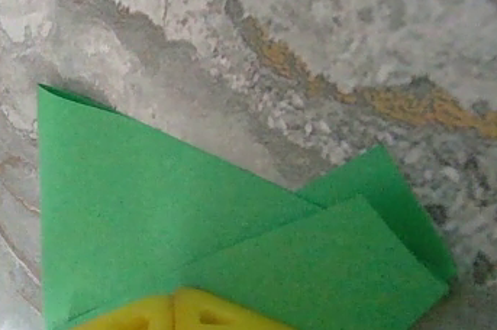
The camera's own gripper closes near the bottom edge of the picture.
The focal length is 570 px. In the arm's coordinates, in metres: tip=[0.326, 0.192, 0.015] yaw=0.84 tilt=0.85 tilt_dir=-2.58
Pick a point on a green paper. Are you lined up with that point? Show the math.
Green paper: pixel (145, 214)
Where the gripper would land if lowered vertically: (188, 314)
Gap right in the image ≈ -0.008 m
Gap up in the image ≈ 0.017 m
Image right, in the arm's axes = (cos(yaw), sin(yaw)) = (cos(0.84), sin(0.84)) = (0.667, 0.745)
Image up, in the arm's axes = (-sin(yaw), cos(yaw)) = (-0.745, 0.667)
Move = gap right * image right + gap up * image up = -0.008 * (0.667, 0.745) + 0.017 * (-0.745, 0.667) = (-0.018, 0.005) m
Goal = tip + move = (0.326, 0.192) + (-0.018, 0.005) = (0.308, 0.197) m
Distance to move = sqrt((-0.018)^2 + 0.005^2) = 0.019 m
Lined up (within 0.02 m)? 0.019 < 0.02, so yes
